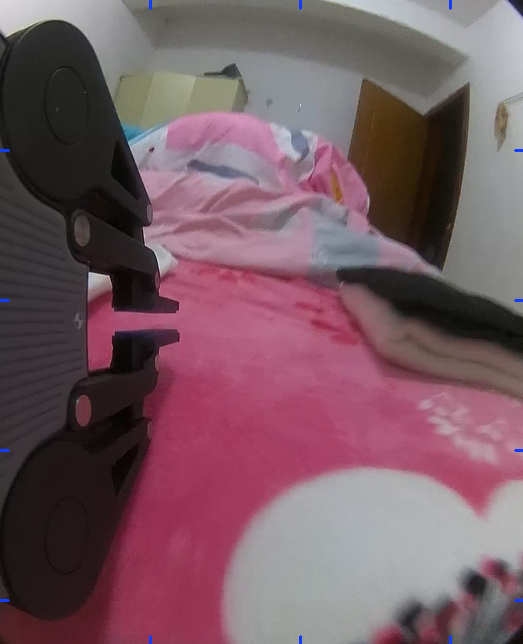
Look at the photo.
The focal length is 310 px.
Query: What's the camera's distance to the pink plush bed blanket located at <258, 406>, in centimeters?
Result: 14.8
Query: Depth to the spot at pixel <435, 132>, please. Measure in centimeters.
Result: 192.0
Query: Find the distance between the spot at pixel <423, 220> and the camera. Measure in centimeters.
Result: 215.7
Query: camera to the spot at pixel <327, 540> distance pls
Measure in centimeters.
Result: 8.0
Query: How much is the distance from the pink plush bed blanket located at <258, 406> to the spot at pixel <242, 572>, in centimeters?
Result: 8.8
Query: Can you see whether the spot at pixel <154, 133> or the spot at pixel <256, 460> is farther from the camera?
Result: spot at pixel <154, 133>
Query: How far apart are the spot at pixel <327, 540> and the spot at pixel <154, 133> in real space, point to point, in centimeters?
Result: 108.5
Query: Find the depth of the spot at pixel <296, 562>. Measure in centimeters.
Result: 7.1
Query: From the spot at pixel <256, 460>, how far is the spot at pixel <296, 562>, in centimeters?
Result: 4.6
